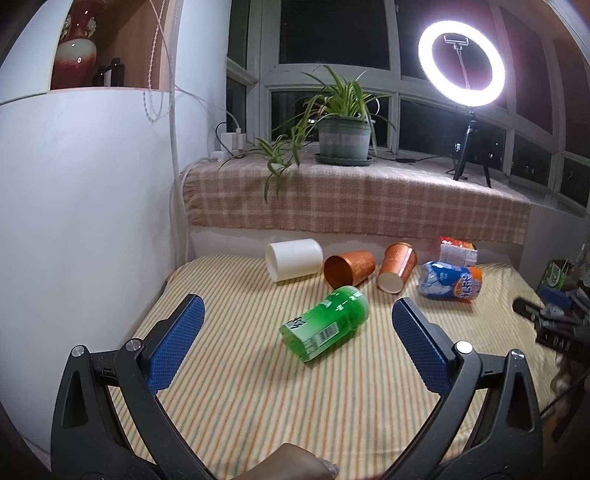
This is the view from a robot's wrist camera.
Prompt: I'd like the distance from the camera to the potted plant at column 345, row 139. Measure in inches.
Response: 19.5 inches.

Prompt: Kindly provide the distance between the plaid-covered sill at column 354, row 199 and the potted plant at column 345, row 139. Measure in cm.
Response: 15.9 centimeters.

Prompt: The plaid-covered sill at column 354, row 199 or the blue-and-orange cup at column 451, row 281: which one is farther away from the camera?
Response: The plaid-covered sill.

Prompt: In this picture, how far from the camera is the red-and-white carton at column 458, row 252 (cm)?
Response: 38.9 centimeters.

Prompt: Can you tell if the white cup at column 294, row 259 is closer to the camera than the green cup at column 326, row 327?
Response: No.

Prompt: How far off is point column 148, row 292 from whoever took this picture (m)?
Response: 0.400 meters.

